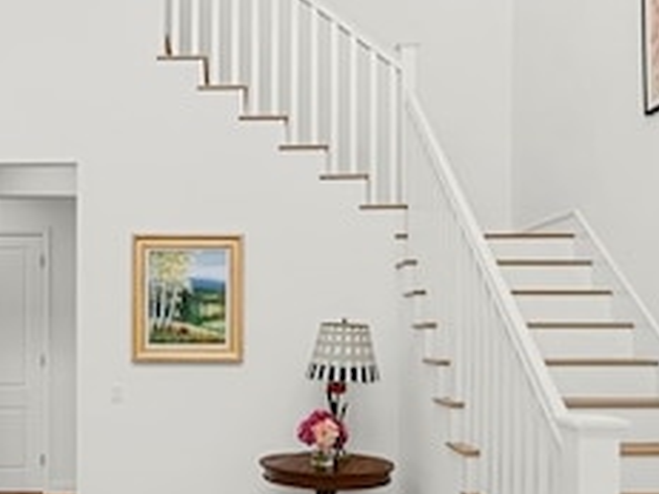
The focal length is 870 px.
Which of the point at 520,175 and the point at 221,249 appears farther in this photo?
the point at 520,175

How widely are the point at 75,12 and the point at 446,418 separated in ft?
10.5

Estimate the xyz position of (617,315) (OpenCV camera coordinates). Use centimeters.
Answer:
(148, 38, 474)

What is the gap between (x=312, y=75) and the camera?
208 inches

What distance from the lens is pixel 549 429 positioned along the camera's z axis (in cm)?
283

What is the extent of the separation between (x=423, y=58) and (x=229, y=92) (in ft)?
6.34

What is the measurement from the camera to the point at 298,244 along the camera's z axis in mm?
5201

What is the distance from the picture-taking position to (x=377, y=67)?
5.46m

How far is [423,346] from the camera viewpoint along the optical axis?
184 inches

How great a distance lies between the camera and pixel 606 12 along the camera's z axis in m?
5.16

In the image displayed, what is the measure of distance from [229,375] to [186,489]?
2.38 feet

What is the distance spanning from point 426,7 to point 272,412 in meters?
3.29

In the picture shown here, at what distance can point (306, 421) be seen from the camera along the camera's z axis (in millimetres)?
4746

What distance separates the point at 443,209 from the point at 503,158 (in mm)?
2575

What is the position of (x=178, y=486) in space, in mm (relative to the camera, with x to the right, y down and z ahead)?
(-907, 1427, 4968)

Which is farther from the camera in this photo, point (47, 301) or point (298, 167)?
point (47, 301)

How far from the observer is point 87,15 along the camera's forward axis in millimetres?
5182

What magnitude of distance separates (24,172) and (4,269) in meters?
1.08

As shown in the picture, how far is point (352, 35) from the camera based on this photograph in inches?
211

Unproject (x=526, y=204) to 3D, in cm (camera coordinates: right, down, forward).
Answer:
(133, -27, 631)

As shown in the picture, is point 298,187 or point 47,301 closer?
point 298,187
